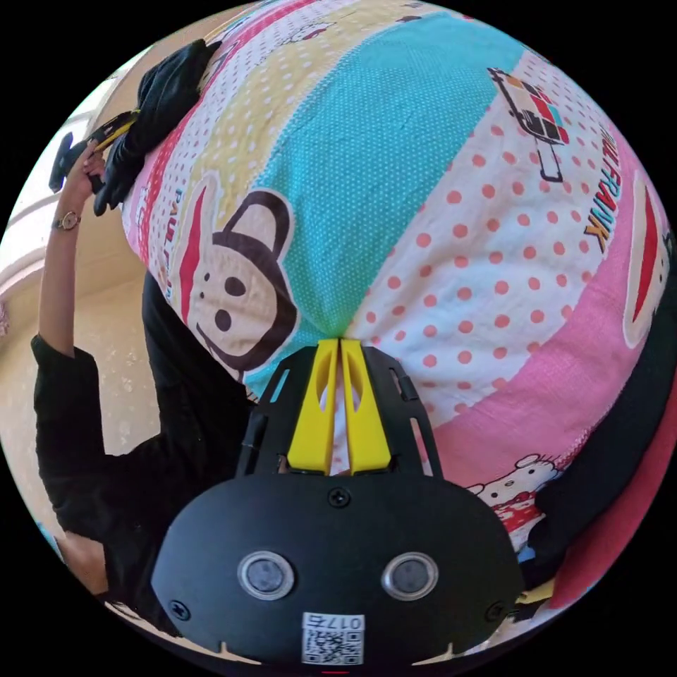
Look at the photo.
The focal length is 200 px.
(1) Which is more close to camera, pixel [450, 239] or pixel [229, 223]? Reply in plain English.
Solution: From the camera's viewpoint, the closer of pixel [450, 239] and pixel [229, 223] is pixel [450, 239].
(2) Point to the bedsheet, then give the depth in meters.
Solution: [395, 176], 0.08m
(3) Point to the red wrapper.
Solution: I don't see the red wrapper anywhere in the frame.
(4) Give me the depth of pixel [187, 393]. I need it in meters. Reply in plain English.
Solution: In camera coordinates, pixel [187, 393] has a depth of 0.36m.
